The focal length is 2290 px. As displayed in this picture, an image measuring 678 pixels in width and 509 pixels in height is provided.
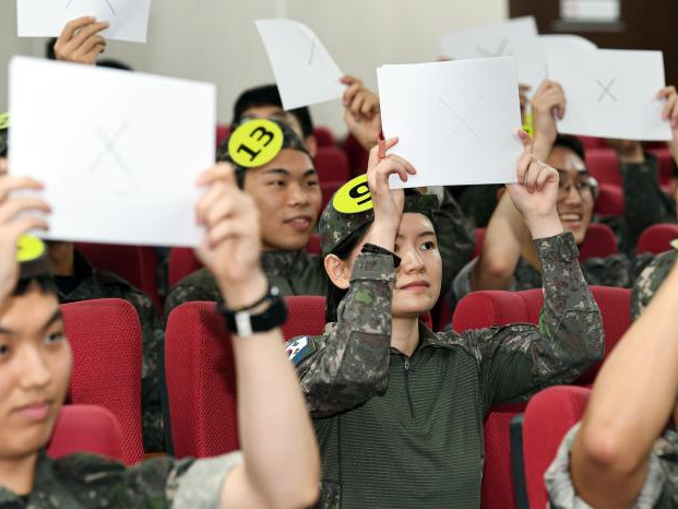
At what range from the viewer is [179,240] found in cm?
274

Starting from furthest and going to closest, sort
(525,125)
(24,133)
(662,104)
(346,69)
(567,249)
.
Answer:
(346,69)
(525,125)
(662,104)
(567,249)
(24,133)

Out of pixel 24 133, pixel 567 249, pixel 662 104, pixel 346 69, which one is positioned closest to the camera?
pixel 24 133

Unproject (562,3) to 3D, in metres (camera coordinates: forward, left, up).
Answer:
(14.45, -1.41, 1.58)

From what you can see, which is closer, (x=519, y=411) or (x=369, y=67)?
(x=519, y=411)

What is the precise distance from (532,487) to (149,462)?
848 mm

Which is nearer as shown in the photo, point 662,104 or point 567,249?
point 567,249

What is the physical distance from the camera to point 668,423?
3.52 meters

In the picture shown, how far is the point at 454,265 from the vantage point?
6820mm

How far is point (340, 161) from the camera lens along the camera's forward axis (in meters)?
10.2

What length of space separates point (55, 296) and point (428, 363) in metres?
1.66

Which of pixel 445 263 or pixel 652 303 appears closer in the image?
pixel 652 303

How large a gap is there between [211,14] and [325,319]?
647 cm

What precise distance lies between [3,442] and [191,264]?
14.0ft

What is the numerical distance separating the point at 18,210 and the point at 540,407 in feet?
4.16

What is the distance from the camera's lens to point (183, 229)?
274cm

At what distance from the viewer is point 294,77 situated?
21.3 ft

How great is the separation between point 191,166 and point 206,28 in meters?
8.70

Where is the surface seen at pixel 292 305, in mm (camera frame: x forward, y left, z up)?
(5262, 108, -117)

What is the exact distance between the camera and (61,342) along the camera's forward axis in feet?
9.78

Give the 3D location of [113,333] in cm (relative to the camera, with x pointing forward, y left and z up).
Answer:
(480, 47, -17)

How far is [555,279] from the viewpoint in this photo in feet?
14.7

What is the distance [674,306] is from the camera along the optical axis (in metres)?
3.06
